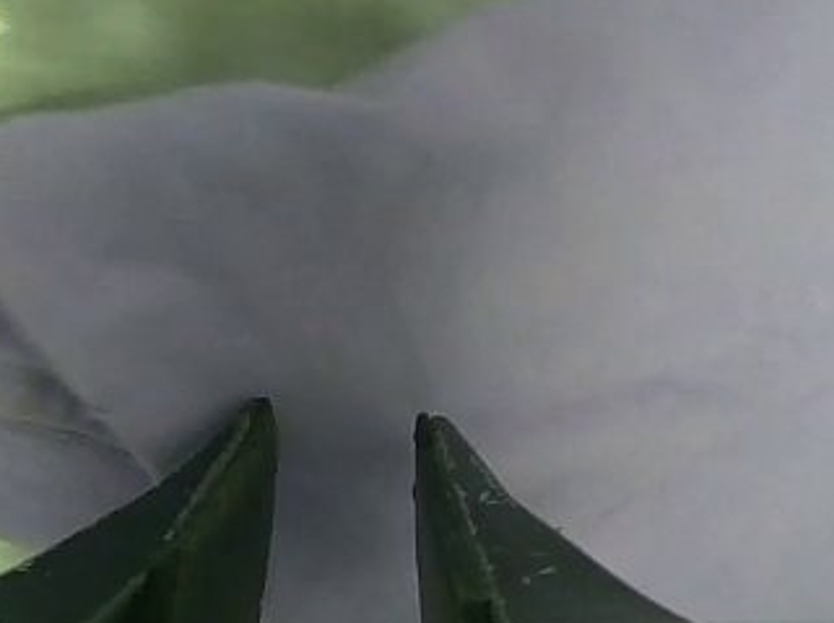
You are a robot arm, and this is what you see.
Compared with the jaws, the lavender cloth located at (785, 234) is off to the right.
